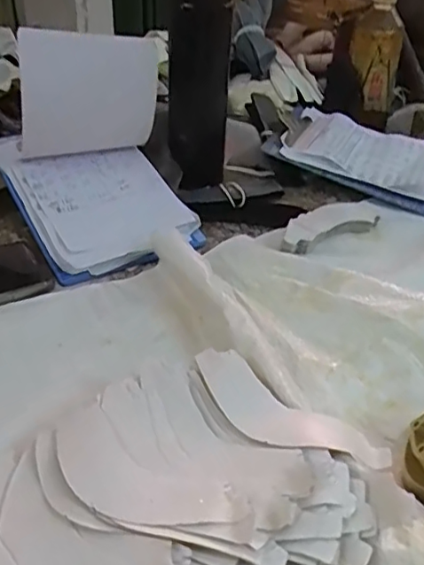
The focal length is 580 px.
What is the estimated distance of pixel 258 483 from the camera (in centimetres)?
30.3

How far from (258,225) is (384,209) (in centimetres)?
14.4

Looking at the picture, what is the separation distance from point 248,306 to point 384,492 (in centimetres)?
20.3

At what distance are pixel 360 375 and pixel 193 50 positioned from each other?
0.388 metres

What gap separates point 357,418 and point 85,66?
0.464m

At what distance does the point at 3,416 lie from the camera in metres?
0.380

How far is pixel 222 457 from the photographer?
1.047 ft

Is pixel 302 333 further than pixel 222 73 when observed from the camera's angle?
No

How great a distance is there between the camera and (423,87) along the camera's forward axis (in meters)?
0.847

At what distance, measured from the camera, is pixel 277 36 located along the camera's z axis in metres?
0.872

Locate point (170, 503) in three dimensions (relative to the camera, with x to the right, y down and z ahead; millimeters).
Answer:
(-21, 112, 293)

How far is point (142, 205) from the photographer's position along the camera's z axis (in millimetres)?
569

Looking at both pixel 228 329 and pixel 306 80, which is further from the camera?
pixel 306 80

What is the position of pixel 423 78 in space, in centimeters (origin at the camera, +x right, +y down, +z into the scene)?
(31.4, -30.3, 85.4)

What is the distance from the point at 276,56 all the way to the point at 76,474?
0.689m

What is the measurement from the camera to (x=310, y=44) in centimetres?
84.0

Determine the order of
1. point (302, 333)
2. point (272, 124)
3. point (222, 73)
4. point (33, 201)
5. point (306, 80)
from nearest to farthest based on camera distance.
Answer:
1. point (302, 333)
2. point (33, 201)
3. point (222, 73)
4. point (272, 124)
5. point (306, 80)

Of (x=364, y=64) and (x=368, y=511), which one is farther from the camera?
(x=364, y=64)

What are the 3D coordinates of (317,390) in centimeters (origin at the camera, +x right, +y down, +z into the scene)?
(7.3, 7.5, 40.3)

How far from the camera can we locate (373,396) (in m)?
0.409

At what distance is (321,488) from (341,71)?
2.281 ft

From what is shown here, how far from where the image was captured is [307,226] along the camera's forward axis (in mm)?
582

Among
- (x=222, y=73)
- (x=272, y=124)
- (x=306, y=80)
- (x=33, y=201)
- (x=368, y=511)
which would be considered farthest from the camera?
(x=306, y=80)
